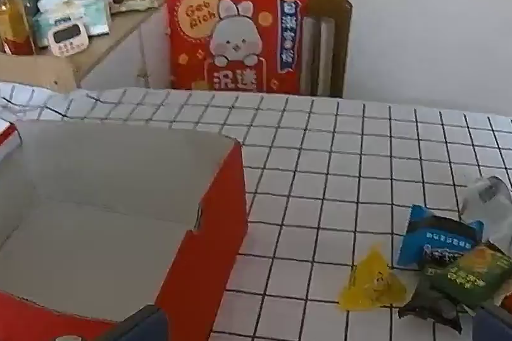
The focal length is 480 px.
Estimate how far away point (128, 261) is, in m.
0.430
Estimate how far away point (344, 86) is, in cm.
130.9
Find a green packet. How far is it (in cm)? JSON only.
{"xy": [469, 281], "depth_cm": 36.8}
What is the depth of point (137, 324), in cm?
11.2
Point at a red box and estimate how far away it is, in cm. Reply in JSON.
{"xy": [74, 223], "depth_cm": 46.5}
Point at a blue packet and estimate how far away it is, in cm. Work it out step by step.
Position in the image: (437, 241)
Opposite edges: (404, 234), (469, 251)
Size in the image = √((469 - 404)² + (251 - 234)²) = 67 px
Physical size ≈ 6.3 cm
Distance = focal length × physical size / size in the image = 480 × 6.3 / 67 = 45.1 cm
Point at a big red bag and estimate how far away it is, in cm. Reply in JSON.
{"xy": [230, 38], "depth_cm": 108.5}
